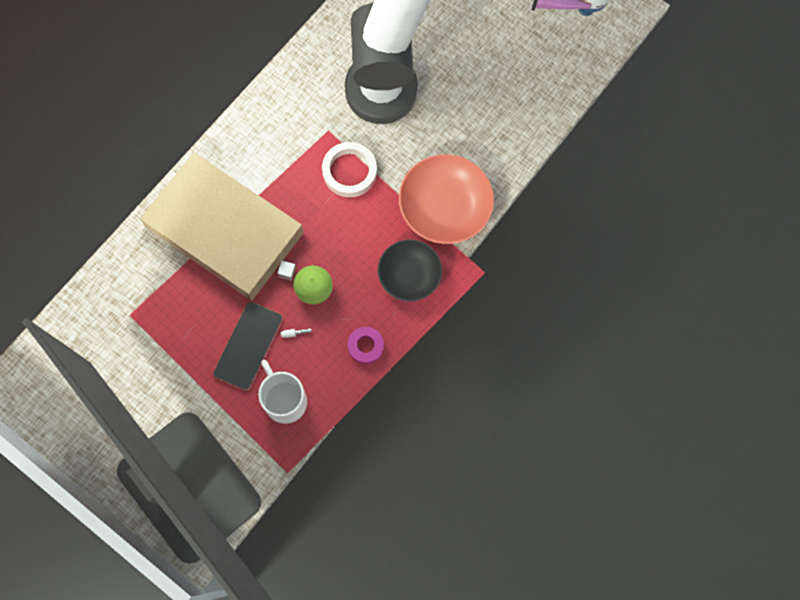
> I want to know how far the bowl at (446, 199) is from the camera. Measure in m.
approx. 1.82 m
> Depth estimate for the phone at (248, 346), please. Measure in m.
approx. 1.74 m
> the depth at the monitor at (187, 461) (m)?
approx. 1.68 m
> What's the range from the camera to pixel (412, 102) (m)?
approx. 1.85 m
